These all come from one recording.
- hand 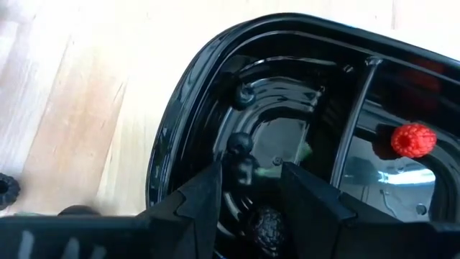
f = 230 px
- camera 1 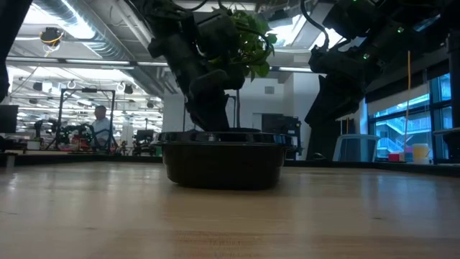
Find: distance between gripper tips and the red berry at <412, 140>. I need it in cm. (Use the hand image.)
11.6 cm.
